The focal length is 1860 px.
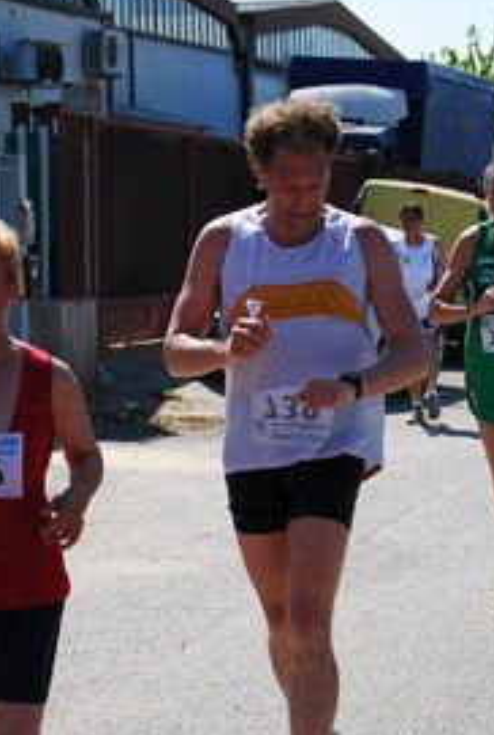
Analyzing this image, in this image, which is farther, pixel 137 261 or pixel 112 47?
pixel 112 47

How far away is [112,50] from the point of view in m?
31.9

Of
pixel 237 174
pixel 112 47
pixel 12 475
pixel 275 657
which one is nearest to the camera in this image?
pixel 12 475

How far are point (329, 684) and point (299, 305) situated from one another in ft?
3.34

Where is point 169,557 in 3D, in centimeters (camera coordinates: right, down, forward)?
(-42, 103, 1010)

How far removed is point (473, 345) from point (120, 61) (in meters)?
24.7

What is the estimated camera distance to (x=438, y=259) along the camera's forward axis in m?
19.6

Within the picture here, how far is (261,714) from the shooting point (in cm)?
654

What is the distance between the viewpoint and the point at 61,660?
7559 mm

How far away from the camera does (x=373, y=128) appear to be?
2775 centimetres

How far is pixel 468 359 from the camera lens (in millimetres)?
8681

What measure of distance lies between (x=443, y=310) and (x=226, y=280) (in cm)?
325

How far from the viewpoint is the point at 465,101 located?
31.1 m

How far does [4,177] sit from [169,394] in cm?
316

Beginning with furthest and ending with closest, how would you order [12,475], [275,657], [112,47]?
1. [112,47]
2. [275,657]
3. [12,475]

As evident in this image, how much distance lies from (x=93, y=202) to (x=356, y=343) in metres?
14.3

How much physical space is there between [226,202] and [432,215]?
2.81m

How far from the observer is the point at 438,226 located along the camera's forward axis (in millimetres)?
21978

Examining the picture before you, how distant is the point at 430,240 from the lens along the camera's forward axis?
17.8 meters

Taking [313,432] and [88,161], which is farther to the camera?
[88,161]

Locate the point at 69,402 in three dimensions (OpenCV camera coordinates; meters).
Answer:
(-0.42, 0.08, 4.41)

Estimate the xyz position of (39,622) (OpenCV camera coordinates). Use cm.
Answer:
(-48, 59, 430)

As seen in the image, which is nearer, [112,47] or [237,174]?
[237,174]
